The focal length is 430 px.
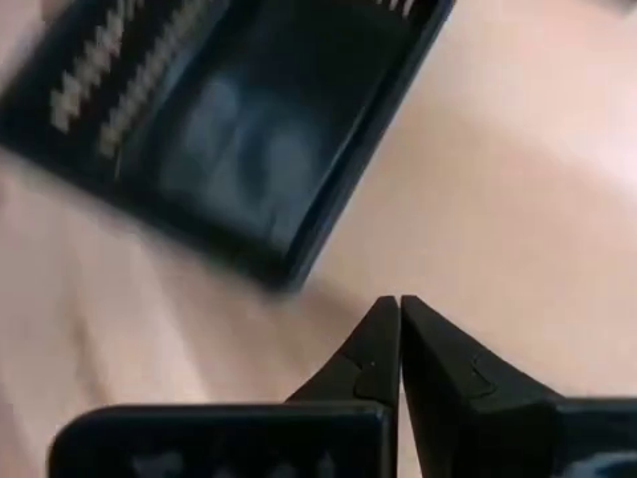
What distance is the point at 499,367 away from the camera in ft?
0.217

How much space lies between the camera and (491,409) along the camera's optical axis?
5.3 centimetres

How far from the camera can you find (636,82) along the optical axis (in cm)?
20.7

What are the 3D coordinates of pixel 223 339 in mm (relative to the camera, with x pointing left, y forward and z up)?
(50, 240, -54)

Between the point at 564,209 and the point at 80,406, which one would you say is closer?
the point at 564,209

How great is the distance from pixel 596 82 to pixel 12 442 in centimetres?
35.3

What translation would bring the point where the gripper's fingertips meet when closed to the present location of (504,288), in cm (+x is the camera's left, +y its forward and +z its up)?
(-6.6, 8.8, -0.4)

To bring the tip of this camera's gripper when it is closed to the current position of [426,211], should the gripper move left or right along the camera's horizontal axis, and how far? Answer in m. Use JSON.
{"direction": "right", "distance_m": 0.031}

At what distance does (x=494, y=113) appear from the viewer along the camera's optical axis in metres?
0.207

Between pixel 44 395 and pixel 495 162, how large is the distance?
0.262 m

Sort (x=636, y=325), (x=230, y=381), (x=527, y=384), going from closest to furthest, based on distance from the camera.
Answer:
(x=527, y=384) < (x=636, y=325) < (x=230, y=381)

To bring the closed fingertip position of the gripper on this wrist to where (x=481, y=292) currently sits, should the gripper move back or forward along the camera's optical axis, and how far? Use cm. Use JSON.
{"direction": "forward", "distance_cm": 8.9}

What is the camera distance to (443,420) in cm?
6.6

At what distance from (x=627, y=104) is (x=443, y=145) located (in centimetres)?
9.9

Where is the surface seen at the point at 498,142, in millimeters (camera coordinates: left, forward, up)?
(-89, 205, 48)

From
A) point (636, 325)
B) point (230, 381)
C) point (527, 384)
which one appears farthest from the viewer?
point (230, 381)

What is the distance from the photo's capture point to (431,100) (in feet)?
0.689

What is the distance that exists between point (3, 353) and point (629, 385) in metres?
0.317

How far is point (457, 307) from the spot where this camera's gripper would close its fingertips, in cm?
10.0

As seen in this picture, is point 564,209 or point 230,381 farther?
point 230,381

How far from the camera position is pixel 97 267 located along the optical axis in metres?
0.250

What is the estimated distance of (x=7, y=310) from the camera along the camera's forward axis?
0.814 feet

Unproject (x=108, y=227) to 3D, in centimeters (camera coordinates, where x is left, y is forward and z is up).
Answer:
(11.6, 25.3, 0.6)

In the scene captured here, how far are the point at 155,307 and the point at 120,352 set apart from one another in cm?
3.0

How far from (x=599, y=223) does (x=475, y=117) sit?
80mm

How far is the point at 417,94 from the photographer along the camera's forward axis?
8.31 inches

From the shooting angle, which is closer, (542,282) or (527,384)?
(527,384)
